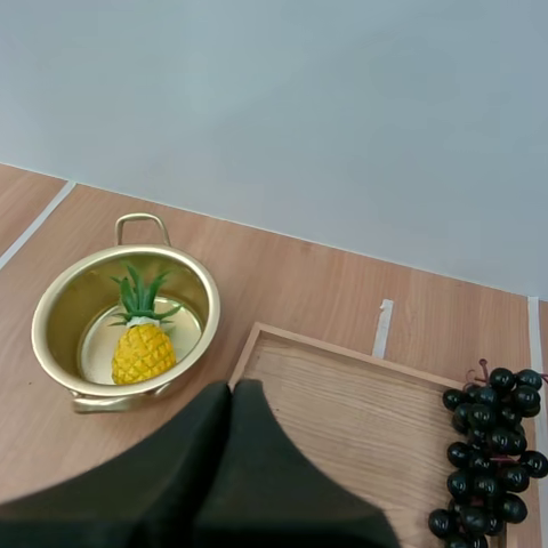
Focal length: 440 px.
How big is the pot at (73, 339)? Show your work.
Real size ~ 16.1 cm
Opposite edges: (60, 384), (192, 257)
Apparent size = sqrt((192 - 60)**2 + (384 - 257)**2) = 183 px
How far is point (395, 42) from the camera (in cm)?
34.8
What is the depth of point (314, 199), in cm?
50.3
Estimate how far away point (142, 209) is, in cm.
58.1
